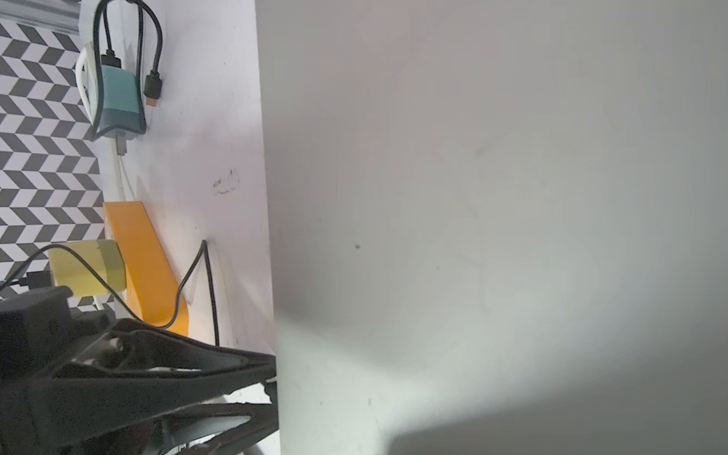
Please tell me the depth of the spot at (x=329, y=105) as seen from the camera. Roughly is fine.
It's 0.10 metres away.
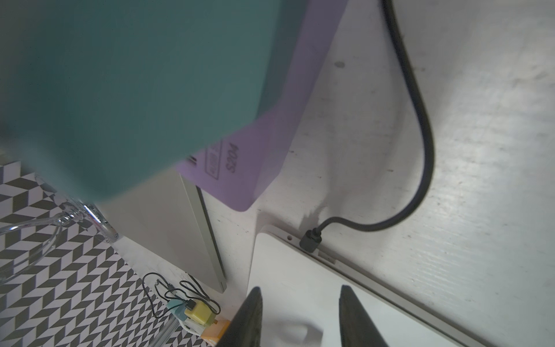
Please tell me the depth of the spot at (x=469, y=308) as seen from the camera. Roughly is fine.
It's 0.10 metres away.
